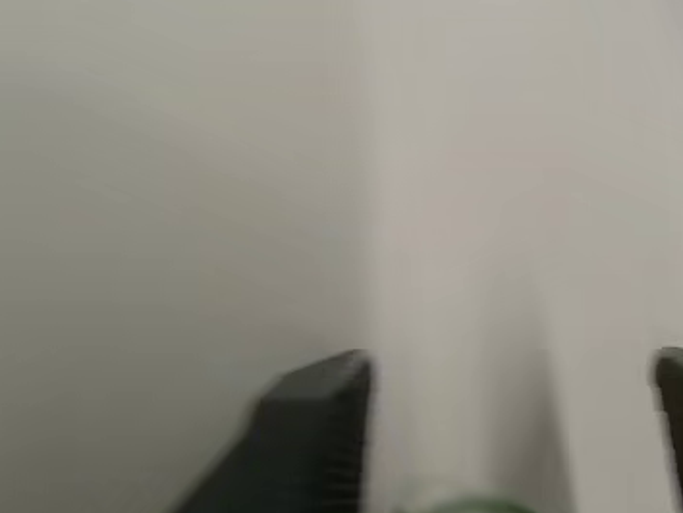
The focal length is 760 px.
Q1. How far away does the surface at (139, 253) sit from the point where this was shot?
A: 2 cm
B: 5 cm
C: 10 cm
A1. C: 10 cm

Q2. Now find how far the surface at (541, 305) is from the surface at (139, 253).
A: 51 cm
B: 7 cm
C: 14 cm
D: 26 cm
A2. B: 7 cm

Q3. Farther one, the surface at (400, 492) or the surface at (541, 305)?
A: the surface at (541, 305)
B: the surface at (400, 492)
A3. A: the surface at (541, 305)

Q4. What's the range from the camera to the surface at (469, 500)?
A: 11 cm
B: 19 cm
A4. A: 11 cm

Q5. Which of these is closer to the viewer: the surface at (157, 342) or the surface at (278, 180)?
A: the surface at (157, 342)
B: the surface at (278, 180)
A5. A: the surface at (157, 342)

